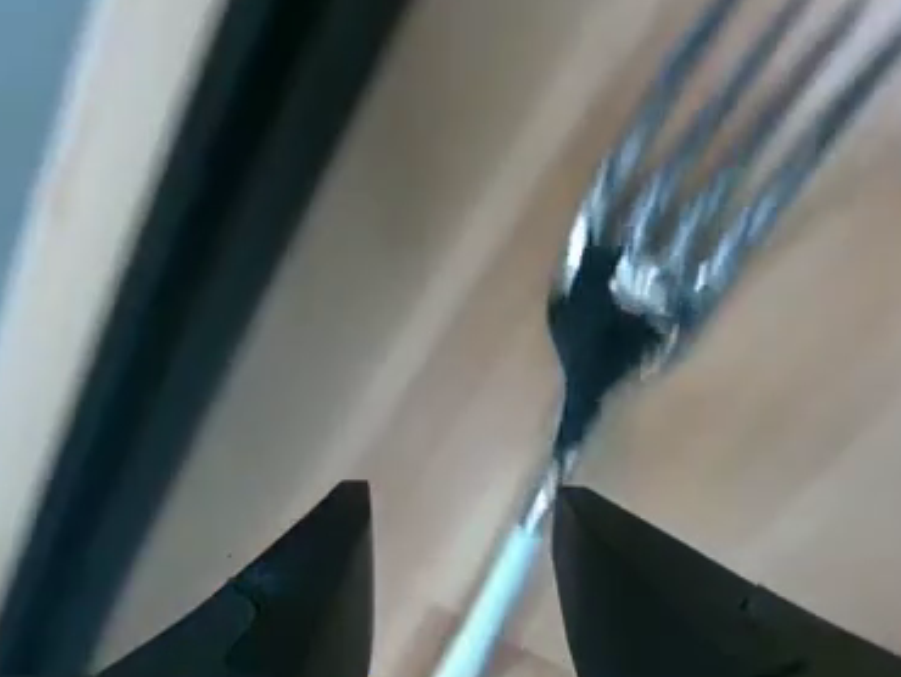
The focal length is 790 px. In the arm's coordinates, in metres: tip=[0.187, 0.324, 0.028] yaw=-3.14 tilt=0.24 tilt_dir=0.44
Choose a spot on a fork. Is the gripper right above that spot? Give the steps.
Fork: at (619, 300)
Going straight down, the gripper lands at: (492, 406)
Gap right in the image ≈ 0.019 m
Gap up in the image ≈ 0.021 m
Image right, in the arm's axes = (cos(yaw), sin(yaw)) = (cos(-3.14), sin(-3.14)) = (-1.000, -0.002)
Image up, in the arm's axes = (-sin(yaw), cos(yaw)) = (0.002, -1.000)
Move = gap right × image right + gap up × image up = 0.019 × (-1.000, -0.002) + 0.021 × (0.002, -1.000) = (-0.019, -0.021) m
New position = tip + move = (0.187, 0.324) + (-0.019, -0.021) = (0.168, 0.303) m
Distance to move = √((-0.019)² + (-0.021)²) = 0.028 m
Lined up (within 0.02 m)? 0.028 ≥ 0.02, so no
